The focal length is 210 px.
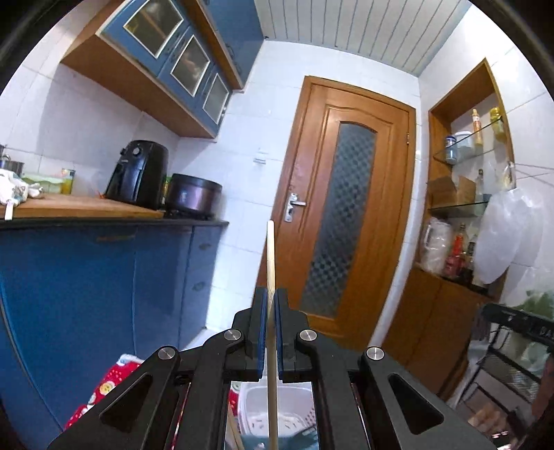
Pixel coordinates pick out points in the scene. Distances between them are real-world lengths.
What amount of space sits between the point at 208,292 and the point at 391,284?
3.962 ft

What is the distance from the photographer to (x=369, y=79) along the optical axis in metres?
1.160

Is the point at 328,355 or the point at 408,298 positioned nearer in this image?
the point at 328,355

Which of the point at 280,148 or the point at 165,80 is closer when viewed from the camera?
the point at 165,80

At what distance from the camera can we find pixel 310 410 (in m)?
0.252

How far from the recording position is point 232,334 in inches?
3.13

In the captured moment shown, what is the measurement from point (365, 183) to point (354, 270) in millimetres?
554

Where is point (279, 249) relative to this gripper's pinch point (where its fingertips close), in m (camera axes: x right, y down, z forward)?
(0.043, 0.037, 1.173)

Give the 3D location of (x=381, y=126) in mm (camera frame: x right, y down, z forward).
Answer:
(738, -751, 1176)

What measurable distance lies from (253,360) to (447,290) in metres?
1.020

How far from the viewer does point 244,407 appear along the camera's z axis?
0.668ft

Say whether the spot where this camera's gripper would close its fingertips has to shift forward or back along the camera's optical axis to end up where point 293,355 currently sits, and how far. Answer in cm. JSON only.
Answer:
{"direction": "back", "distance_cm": 5.8}

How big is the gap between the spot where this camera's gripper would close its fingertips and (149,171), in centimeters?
84.6

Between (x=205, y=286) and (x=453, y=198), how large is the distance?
151.2cm

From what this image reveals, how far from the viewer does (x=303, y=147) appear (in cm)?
125.2

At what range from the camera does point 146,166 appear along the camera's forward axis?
712mm

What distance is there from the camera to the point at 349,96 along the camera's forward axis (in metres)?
1.186

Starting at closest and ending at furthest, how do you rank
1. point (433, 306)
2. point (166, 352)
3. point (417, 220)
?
point (166, 352)
point (433, 306)
point (417, 220)

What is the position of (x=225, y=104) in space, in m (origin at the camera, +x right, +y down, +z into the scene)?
(-0.326, -0.914, 1.245)

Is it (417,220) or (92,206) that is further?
(417,220)

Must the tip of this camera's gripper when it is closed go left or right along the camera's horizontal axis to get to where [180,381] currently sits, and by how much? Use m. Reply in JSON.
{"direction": "left", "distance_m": 0.035}

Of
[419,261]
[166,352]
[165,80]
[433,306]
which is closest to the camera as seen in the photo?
[166,352]

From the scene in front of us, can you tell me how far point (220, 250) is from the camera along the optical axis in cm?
135.2

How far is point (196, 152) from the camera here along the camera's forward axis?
4.368 feet

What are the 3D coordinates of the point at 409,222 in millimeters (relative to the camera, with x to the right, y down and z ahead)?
(891, -96, 1189)

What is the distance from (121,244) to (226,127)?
3.680 feet

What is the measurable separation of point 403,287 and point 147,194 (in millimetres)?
1476
